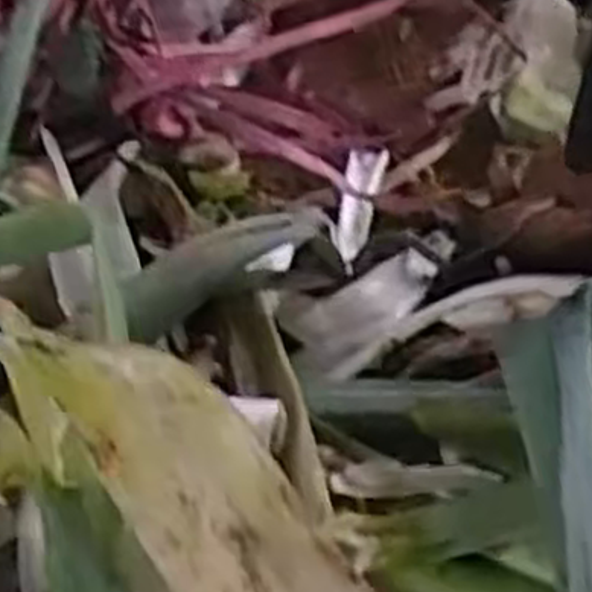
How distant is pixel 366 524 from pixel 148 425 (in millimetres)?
87

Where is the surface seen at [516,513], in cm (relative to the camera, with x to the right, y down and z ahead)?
(8.1, 7.9, 44.7)

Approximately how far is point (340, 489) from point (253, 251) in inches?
5.01

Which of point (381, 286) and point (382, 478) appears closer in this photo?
point (382, 478)

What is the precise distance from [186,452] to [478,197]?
30.8 centimetres

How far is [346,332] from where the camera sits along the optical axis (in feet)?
1.892

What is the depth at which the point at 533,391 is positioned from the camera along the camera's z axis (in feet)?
1.495

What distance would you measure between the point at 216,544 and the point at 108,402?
63mm

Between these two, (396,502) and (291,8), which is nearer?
(396,502)

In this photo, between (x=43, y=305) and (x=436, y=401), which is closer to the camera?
(x=436, y=401)

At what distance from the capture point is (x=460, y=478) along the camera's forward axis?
48.8cm

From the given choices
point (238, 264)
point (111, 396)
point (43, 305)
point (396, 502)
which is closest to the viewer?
point (111, 396)

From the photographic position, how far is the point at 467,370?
579 millimetres

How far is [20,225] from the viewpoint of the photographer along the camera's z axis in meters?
0.542

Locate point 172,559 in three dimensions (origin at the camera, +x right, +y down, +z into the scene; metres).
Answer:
(-0.040, 0.086, 0.407)

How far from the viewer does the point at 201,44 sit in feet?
2.510

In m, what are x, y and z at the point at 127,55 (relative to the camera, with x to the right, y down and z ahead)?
(-0.093, -0.132, 0.668)

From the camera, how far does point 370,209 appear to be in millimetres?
660

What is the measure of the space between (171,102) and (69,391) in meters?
0.316

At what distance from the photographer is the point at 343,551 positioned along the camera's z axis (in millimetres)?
439

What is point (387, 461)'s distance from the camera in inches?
19.76

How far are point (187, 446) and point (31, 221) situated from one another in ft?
0.531

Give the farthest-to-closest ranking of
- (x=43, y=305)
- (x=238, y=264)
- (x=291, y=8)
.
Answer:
(x=291, y=8) → (x=43, y=305) → (x=238, y=264)
